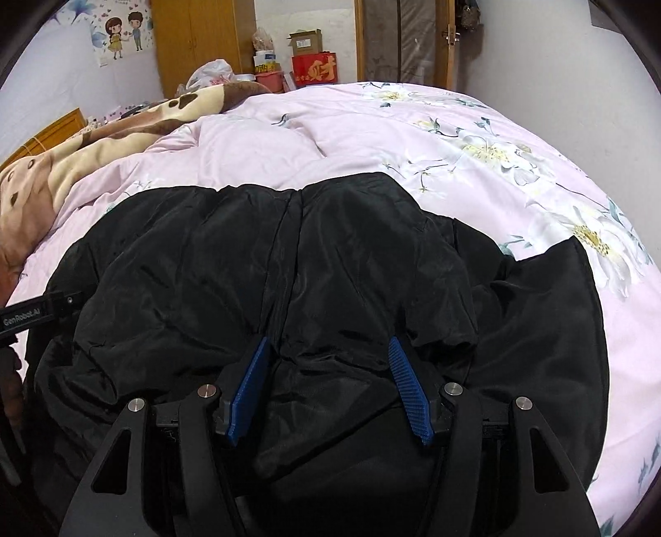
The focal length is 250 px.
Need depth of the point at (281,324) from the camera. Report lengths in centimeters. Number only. 13.1
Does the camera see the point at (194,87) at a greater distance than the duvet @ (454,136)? yes
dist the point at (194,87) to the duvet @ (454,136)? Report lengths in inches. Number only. 73.0
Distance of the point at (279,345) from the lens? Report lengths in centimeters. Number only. 12.6
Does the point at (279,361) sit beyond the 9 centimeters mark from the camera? yes
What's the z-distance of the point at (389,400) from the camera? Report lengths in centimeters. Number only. 9.9
